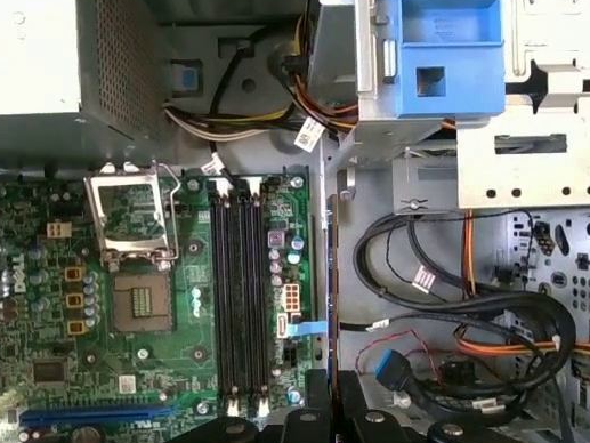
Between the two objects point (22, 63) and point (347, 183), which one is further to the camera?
point (347, 183)

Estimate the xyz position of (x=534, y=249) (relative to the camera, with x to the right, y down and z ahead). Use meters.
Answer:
(0.162, 0.019, 0.301)

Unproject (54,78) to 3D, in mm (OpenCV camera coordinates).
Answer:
(-91, -54, 173)

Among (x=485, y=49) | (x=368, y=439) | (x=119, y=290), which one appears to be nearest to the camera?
(x=368, y=439)

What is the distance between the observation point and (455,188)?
0.277m

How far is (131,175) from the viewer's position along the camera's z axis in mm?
289

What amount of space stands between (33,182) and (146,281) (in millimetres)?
103

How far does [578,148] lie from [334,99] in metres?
0.158

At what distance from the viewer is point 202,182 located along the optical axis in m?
0.315

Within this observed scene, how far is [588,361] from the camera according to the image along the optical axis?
9.77 inches

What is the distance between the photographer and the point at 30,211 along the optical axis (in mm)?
312

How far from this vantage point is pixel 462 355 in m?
0.310

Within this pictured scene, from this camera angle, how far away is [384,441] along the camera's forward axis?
0.102 metres

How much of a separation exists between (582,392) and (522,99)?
18.2cm

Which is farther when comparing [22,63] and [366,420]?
[22,63]

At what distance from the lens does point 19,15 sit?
173 millimetres

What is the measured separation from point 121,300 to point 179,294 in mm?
40

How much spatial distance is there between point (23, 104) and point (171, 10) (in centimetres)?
16.7

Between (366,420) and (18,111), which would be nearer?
(366,420)

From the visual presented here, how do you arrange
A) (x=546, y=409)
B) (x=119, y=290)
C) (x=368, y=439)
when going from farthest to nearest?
(x=119, y=290), (x=546, y=409), (x=368, y=439)

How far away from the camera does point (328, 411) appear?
0.400ft

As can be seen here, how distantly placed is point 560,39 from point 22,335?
35.7cm

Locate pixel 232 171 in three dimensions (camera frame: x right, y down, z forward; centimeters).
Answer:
(-4.5, -3.5, 32.5)
